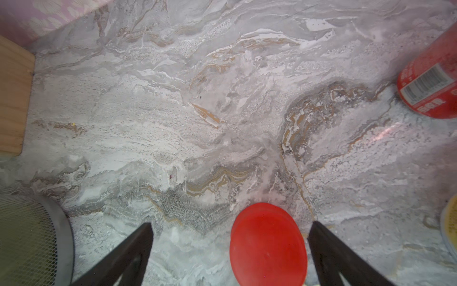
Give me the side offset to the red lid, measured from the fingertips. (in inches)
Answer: 1.3 inches to the right
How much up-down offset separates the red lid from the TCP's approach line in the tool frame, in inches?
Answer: 2.2 inches down
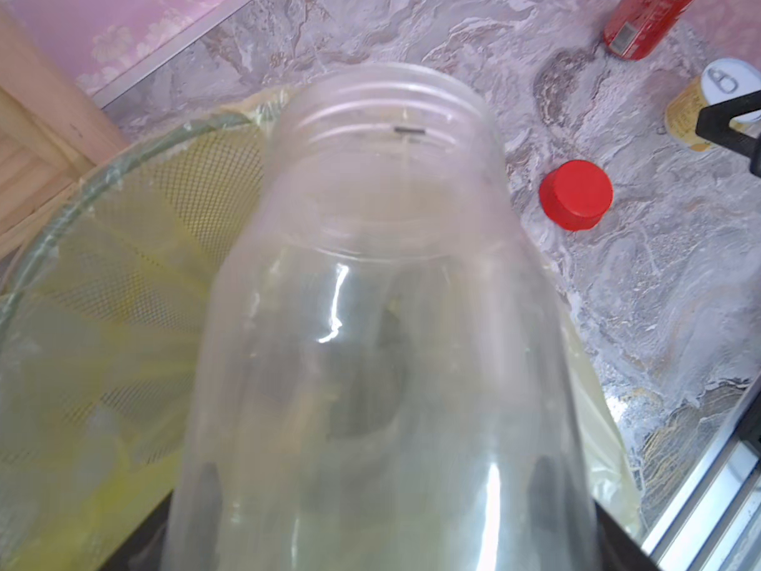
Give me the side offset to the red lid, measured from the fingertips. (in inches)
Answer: 8.6 inches to the right
